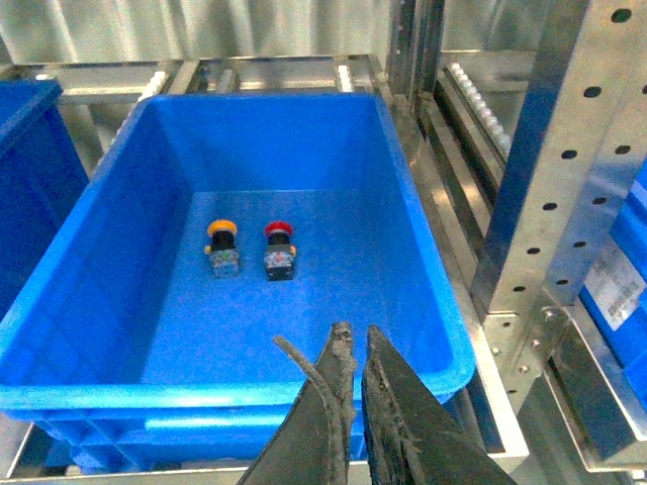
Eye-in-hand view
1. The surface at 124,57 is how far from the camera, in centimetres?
~104.3 centimetres
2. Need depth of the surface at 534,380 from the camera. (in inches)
~20.4 inches
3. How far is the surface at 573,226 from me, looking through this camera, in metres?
~0.357 metres
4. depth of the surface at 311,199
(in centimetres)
~65.5 centimetres
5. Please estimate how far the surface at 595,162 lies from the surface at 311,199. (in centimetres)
~41.3 centimetres
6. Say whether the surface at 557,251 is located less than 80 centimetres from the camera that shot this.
yep
